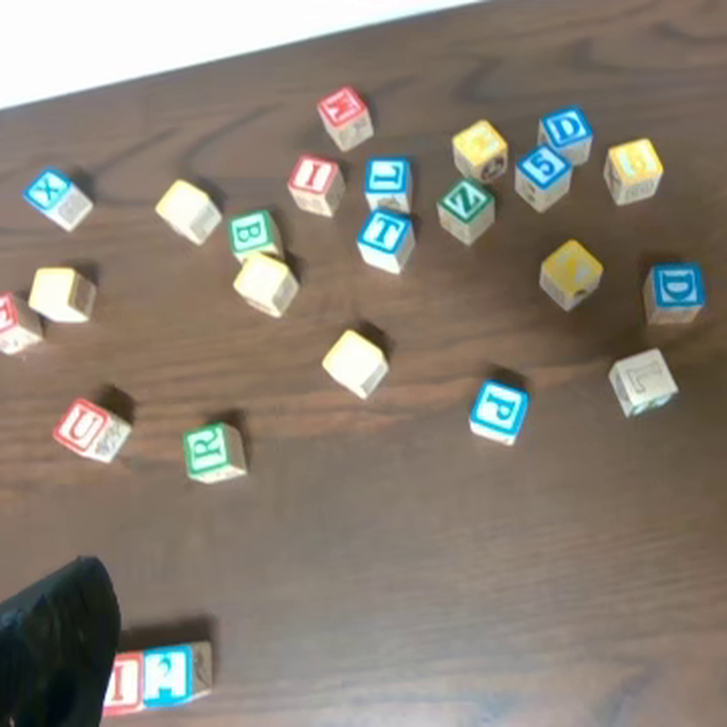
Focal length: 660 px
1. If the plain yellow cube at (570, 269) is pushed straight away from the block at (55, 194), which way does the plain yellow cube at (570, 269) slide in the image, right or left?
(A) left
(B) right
B
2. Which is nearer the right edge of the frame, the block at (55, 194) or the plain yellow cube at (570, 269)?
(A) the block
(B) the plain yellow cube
B
